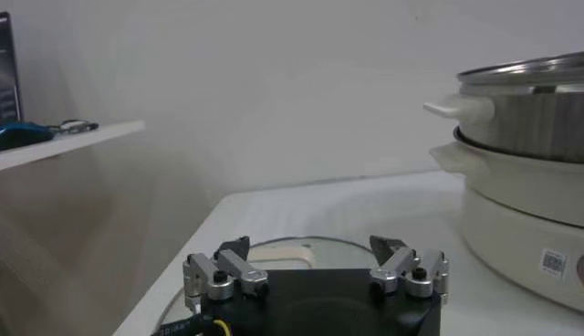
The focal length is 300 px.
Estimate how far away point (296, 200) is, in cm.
63.4
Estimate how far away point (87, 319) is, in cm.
90.3
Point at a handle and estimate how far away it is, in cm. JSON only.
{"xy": [469, 109], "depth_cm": 29.0}
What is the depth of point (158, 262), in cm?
82.0
